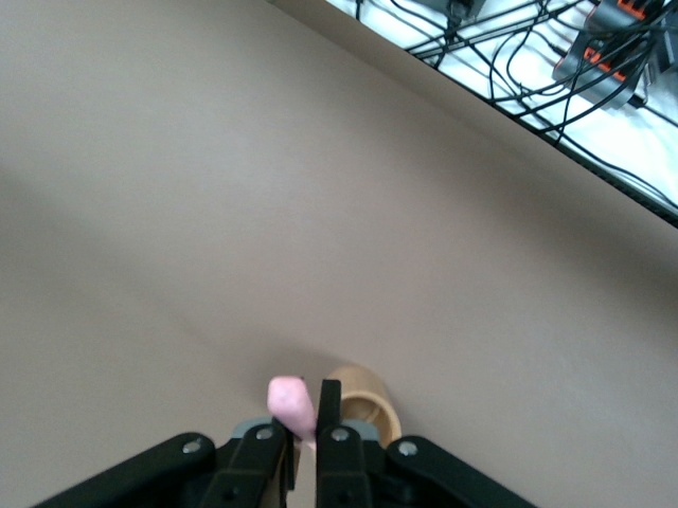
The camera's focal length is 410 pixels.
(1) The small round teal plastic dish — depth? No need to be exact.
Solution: I can't spot any small round teal plastic dish.
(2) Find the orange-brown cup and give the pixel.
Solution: x=363, y=411
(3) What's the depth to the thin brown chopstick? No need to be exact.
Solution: This photo doesn't show any thin brown chopstick.
